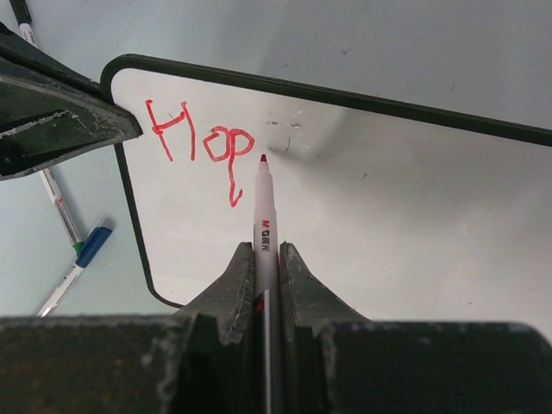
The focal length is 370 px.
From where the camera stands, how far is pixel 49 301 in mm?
341

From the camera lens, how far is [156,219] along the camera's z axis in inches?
9.79

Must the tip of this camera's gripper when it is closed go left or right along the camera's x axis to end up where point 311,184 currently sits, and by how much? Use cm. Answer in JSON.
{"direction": "right", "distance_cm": 2.1}

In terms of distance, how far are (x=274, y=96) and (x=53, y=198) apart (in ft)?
0.94

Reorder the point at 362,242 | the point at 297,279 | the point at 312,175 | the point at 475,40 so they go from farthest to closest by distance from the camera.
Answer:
the point at 475,40 → the point at 362,242 → the point at 312,175 → the point at 297,279

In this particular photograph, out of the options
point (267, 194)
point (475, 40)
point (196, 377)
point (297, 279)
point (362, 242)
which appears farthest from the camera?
point (475, 40)

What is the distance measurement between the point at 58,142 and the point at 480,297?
0.853ft

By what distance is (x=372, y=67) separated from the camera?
35.2 centimetres

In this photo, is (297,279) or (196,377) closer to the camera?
(196,377)

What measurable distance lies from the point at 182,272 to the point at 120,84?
0.15 meters

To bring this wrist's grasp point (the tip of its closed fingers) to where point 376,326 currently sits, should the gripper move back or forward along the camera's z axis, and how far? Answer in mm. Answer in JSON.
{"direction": "back", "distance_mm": 115}

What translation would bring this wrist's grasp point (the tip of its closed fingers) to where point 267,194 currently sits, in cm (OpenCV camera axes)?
(-0.1, -2.3, 1.6)

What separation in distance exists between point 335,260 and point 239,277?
0.14m

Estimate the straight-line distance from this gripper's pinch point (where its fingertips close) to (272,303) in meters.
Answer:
0.06

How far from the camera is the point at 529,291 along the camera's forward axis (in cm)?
21.3

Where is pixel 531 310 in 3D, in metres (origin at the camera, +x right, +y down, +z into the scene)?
(0.153, 0.062, 0.221)

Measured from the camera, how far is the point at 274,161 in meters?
0.19

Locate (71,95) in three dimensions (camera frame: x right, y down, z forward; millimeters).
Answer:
(-103, -56, 184)

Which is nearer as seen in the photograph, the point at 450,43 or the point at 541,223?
the point at 541,223

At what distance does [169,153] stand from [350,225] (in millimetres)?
110

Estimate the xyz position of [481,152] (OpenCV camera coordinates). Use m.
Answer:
(0.091, -0.024, 0.165)

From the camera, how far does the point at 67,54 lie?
0.38m

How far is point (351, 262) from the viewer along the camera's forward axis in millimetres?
227

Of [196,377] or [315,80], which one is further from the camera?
[315,80]

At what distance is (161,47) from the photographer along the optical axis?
1.232 feet

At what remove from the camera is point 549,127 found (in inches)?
12.96

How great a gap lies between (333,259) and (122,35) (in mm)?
324
